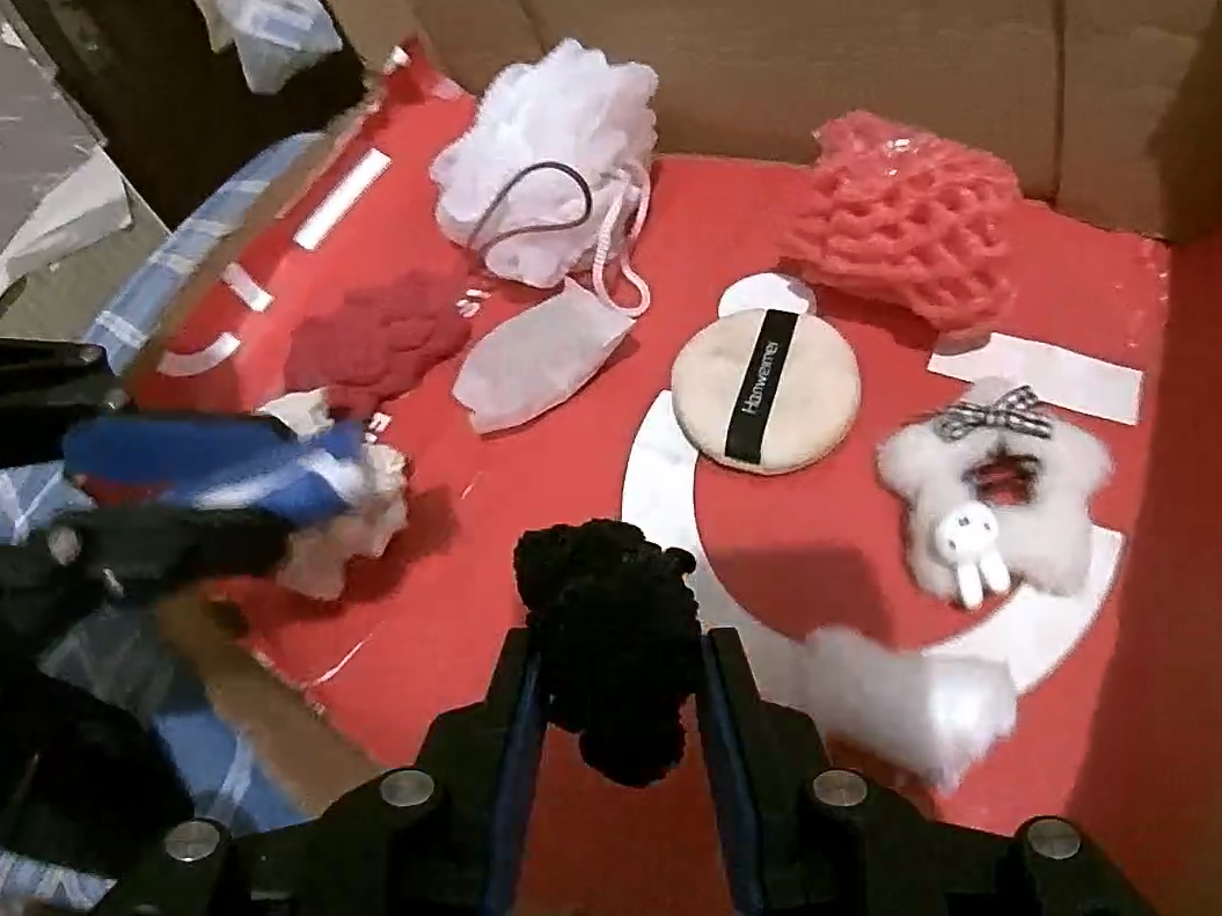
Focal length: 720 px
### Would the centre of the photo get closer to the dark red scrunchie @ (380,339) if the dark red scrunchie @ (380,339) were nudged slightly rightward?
yes

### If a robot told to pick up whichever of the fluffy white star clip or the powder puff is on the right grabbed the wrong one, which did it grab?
the powder puff

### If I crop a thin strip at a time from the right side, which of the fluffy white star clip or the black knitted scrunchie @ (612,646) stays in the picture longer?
the black knitted scrunchie

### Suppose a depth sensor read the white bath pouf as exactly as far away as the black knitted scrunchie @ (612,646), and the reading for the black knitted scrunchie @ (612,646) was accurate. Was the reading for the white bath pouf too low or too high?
too low

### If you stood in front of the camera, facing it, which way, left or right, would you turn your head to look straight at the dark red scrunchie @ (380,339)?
right

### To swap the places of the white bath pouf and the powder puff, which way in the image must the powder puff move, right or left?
left

